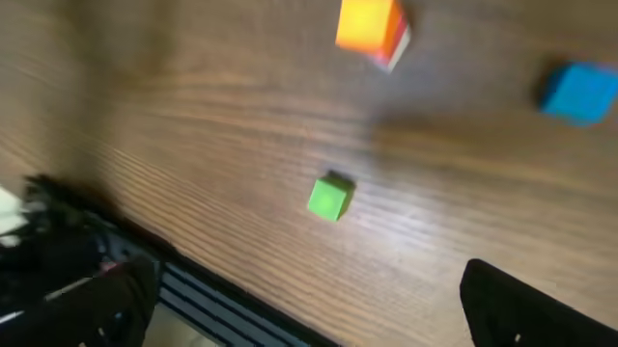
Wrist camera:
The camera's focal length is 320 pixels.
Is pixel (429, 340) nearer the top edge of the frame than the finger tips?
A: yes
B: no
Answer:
B: no
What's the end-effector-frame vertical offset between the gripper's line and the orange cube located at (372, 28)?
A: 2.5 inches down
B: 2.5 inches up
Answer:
B: 2.5 inches up
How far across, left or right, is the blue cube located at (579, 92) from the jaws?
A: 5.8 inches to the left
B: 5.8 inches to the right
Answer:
B: 5.8 inches to the right
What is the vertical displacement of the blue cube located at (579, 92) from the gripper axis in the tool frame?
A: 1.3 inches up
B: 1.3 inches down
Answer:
A: 1.3 inches up
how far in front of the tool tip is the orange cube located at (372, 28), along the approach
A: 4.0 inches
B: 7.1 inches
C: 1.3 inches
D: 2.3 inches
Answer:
A: 4.0 inches
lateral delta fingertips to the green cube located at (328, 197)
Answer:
0.5 inches to the right
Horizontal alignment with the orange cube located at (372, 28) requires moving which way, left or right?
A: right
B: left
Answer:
A: right
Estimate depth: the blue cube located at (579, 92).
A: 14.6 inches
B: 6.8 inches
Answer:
B: 6.8 inches
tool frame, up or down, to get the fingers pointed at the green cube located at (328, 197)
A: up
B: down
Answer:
B: down
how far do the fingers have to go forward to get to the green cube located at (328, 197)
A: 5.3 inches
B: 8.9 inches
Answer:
A: 5.3 inches
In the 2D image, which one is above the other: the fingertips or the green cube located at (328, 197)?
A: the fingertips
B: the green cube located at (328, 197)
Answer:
B: the green cube located at (328, 197)
